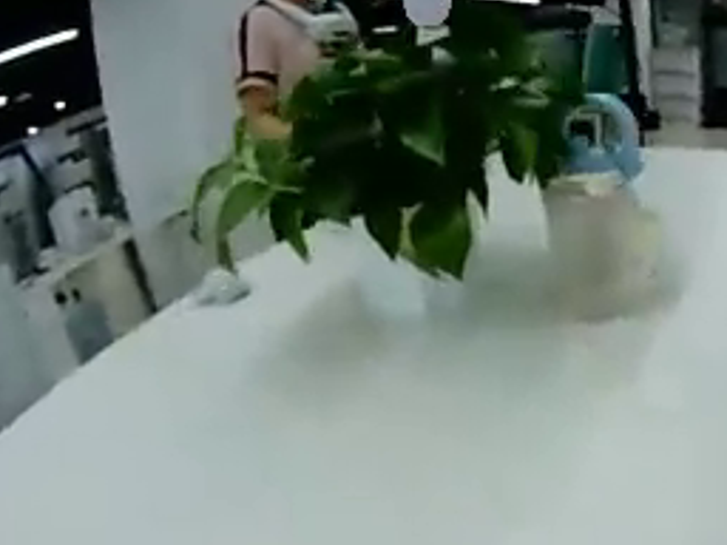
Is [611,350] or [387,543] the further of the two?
[611,350]

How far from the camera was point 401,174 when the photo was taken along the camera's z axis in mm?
540

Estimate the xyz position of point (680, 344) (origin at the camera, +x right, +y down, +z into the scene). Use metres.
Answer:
(0.267, 0.054, 0.457)

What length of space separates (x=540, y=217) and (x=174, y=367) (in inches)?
23.09

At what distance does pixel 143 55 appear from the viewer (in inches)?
121.47

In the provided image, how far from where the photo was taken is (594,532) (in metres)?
0.290

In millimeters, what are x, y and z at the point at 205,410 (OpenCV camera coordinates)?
(-163, 125, 587)

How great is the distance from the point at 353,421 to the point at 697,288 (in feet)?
1.249

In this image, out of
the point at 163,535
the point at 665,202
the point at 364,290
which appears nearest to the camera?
the point at 163,535

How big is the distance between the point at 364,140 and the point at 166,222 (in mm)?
2610

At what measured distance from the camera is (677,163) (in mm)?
1215

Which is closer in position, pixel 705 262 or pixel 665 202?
pixel 705 262

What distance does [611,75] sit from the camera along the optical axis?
162.4 cm

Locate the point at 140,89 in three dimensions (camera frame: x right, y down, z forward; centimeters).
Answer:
(-130.1, -108.5, 313.6)

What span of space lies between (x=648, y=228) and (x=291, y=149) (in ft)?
1.185

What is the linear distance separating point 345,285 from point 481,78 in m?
0.375

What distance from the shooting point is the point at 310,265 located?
972mm

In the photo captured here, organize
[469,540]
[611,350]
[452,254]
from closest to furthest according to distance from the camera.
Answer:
1. [469,540]
2. [611,350]
3. [452,254]

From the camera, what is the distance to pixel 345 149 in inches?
21.62

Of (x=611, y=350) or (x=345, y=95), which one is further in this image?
(x=345, y=95)

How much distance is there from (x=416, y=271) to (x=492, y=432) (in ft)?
1.341

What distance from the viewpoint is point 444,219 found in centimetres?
53.9

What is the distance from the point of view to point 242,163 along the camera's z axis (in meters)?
0.594
